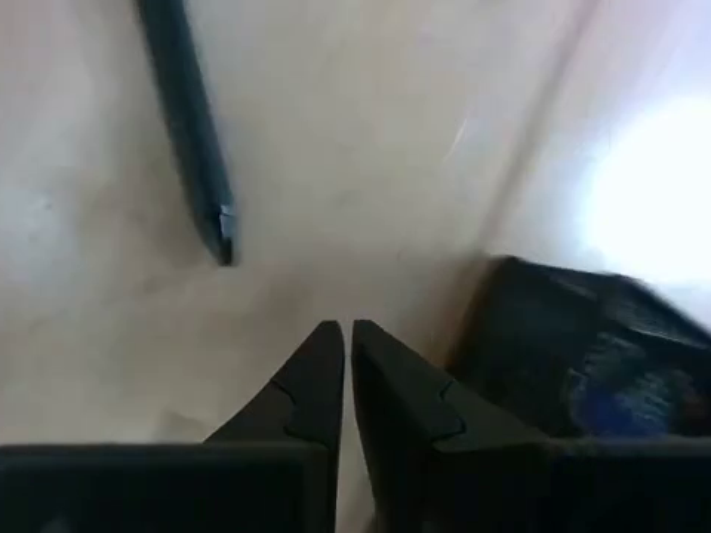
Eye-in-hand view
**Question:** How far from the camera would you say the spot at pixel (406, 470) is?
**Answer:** 69 mm.

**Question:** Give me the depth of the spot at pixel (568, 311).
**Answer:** 130 mm.

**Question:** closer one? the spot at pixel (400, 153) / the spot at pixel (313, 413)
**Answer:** The spot at pixel (313, 413).

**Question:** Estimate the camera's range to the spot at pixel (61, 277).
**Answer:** 94 mm.

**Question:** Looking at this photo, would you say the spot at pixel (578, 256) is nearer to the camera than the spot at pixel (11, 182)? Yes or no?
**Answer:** No.

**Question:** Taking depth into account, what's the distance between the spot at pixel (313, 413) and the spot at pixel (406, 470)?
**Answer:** 16 mm.

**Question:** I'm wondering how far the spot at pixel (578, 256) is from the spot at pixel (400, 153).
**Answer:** 68 mm.

